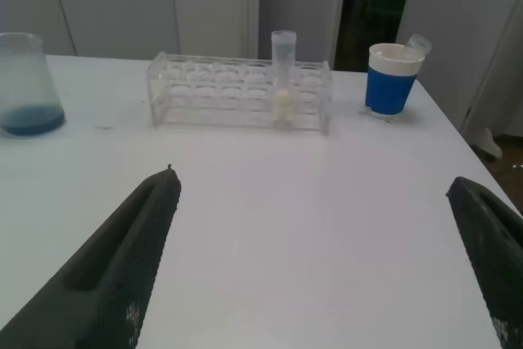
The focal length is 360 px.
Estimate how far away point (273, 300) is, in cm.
28.5
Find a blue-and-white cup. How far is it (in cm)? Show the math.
Position in the image: (394, 59)
Edges: (392, 114), (398, 43)
Apparent span = √((398 - 392)² + (114 - 43)²) = 71 px
Actual span ≈ 10.2 cm
Distance from the camera = focal length × actual span / apparent span = 360 × 10.2 / 71 = 51.7 cm
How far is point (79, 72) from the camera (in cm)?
60.2
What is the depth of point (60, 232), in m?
0.325
